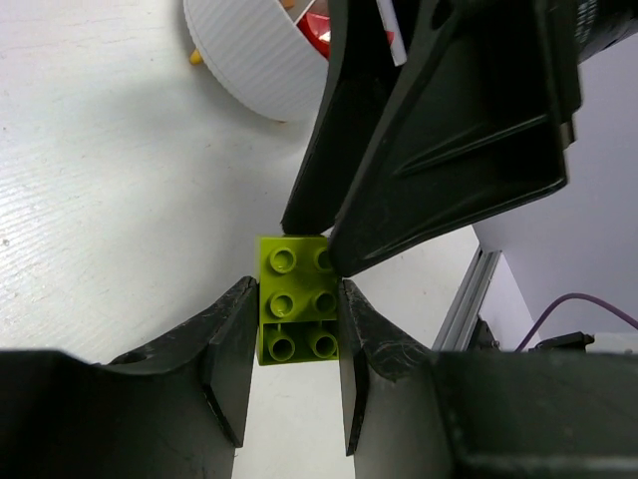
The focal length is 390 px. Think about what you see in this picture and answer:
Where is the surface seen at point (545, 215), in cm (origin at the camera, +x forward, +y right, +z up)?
(61.9, 37.4, 4.5)

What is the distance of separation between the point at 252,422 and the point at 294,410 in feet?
0.125

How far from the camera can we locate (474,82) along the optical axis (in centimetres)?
11.6

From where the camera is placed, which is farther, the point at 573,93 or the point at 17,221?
the point at 17,221

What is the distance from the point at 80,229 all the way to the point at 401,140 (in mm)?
179

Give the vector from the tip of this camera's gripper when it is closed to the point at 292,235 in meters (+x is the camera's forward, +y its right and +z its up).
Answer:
(0.004, -0.002, 0.020)

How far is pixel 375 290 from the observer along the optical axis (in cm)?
39.2

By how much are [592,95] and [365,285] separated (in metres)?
0.427

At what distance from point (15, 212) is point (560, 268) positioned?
2.384ft

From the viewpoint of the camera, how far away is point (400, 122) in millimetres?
113

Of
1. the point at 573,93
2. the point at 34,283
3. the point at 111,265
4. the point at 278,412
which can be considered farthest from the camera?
the point at 278,412

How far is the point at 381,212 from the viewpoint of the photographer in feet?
0.392

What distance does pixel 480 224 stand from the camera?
680mm

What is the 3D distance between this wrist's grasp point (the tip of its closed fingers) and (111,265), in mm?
124

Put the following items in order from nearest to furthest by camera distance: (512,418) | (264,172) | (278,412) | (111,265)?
1. (512,418)
2. (111,265)
3. (278,412)
4. (264,172)

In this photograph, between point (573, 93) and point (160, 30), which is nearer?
point (573, 93)

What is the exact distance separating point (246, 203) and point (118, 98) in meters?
0.109

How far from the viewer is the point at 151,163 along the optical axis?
24.8 centimetres

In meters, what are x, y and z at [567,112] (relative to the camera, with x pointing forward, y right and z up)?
(0.117, 0.078, 0.040)

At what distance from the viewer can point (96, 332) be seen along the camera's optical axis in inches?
7.96

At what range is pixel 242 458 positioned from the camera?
0.245m

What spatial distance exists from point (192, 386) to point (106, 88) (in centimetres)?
23.2

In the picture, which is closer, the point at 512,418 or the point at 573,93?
the point at 512,418

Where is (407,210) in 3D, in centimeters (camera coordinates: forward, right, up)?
(12.2, 3.0, 1.0)

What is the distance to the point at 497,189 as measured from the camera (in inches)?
5.12

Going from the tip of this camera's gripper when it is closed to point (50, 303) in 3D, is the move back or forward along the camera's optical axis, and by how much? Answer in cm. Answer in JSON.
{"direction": "forward", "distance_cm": 4.1}

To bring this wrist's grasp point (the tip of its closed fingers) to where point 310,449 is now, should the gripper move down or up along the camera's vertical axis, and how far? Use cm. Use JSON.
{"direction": "down", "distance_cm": 13.5}
